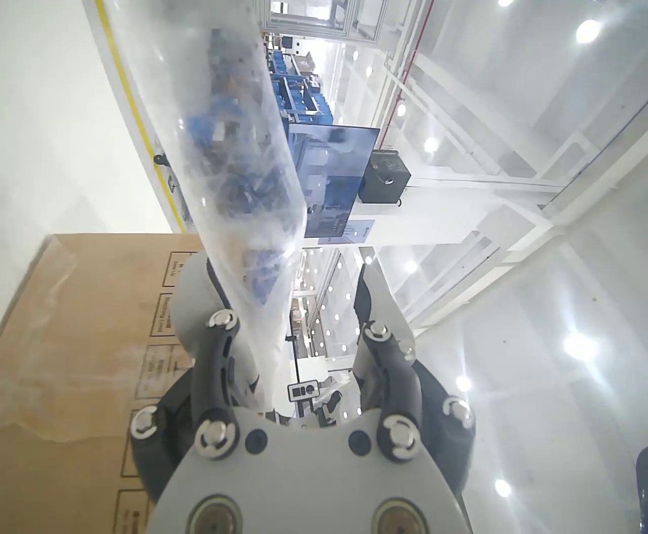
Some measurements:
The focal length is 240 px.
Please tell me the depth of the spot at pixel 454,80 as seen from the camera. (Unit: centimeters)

419.9 centimeters

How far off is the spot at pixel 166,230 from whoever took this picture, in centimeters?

43.7 centimeters

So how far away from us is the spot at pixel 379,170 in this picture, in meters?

3.422 meters

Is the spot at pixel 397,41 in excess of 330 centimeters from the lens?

yes

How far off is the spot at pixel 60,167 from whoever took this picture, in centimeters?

19.5 centimeters

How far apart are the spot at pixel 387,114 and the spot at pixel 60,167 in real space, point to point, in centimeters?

579.2 centimeters

